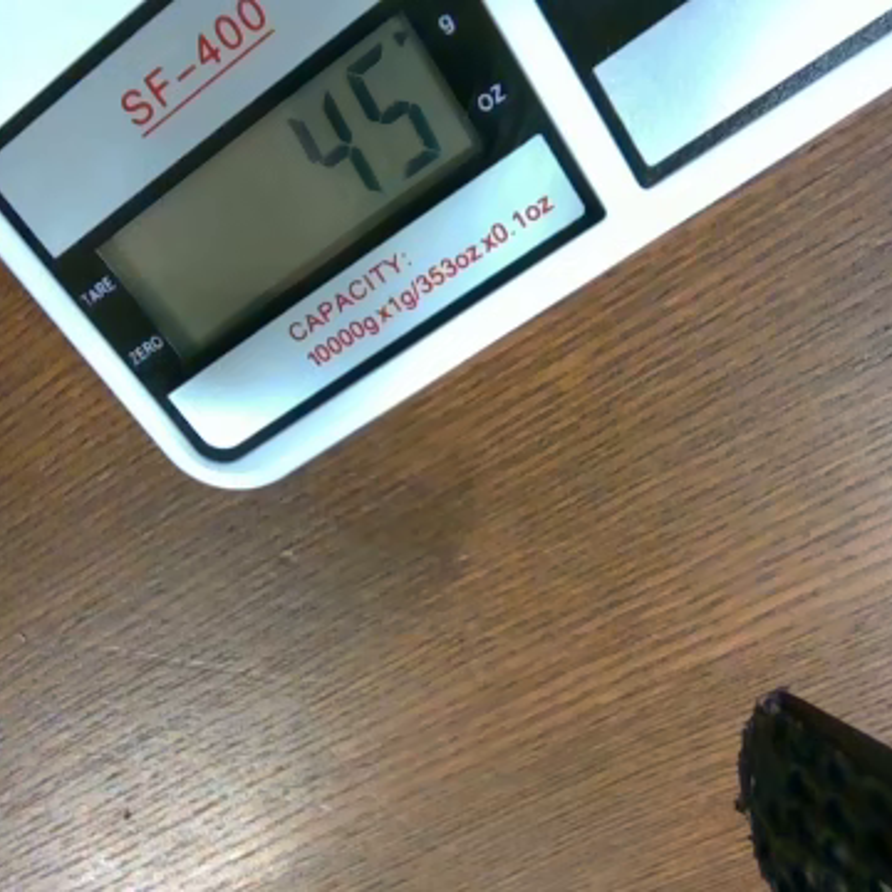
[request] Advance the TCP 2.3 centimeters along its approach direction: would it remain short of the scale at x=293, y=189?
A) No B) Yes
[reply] B
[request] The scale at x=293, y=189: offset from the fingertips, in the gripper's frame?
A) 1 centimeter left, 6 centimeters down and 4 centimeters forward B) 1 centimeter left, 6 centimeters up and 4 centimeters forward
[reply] B
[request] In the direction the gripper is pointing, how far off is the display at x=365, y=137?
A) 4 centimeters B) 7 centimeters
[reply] A
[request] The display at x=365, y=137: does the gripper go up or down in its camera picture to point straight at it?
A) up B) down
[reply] A
